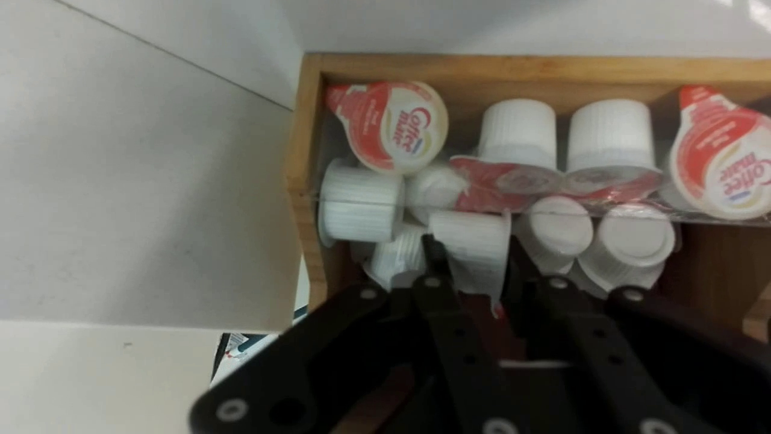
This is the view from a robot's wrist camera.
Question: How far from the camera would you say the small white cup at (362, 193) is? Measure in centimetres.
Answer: It's roughly 14.9 centimetres from the lens.

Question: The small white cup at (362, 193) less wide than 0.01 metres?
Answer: no

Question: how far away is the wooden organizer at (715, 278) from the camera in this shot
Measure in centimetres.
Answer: 18.7 centimetres or so.

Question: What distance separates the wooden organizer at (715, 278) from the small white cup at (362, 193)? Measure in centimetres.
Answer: ~15.6 centimetres

